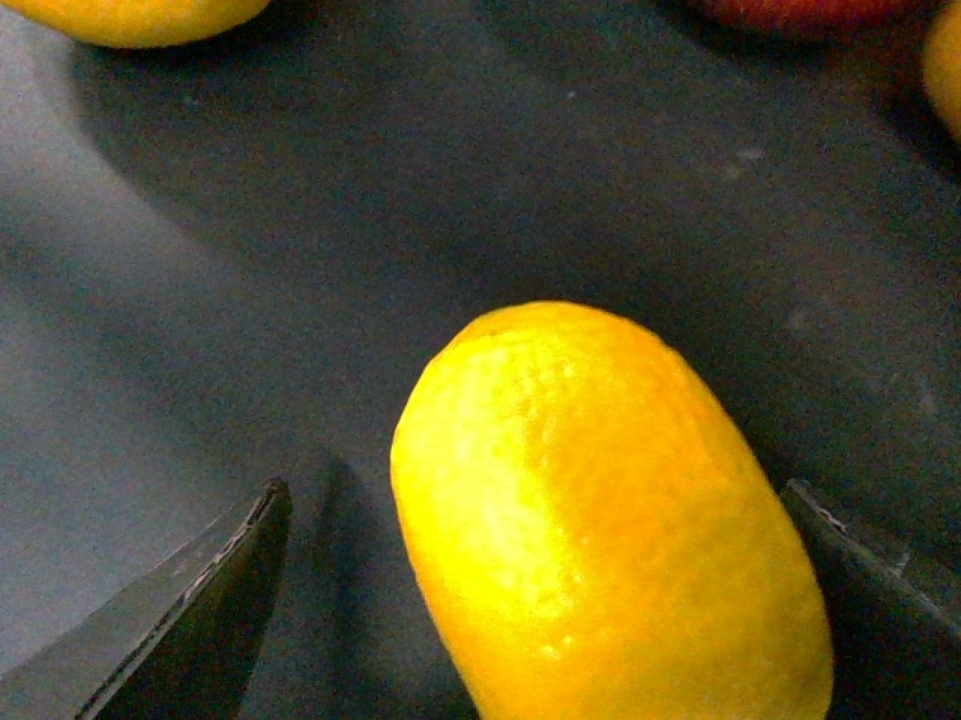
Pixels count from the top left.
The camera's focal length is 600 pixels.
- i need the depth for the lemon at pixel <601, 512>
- About 2.9 inches.
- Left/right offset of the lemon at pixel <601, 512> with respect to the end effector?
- 0.3 inches right.
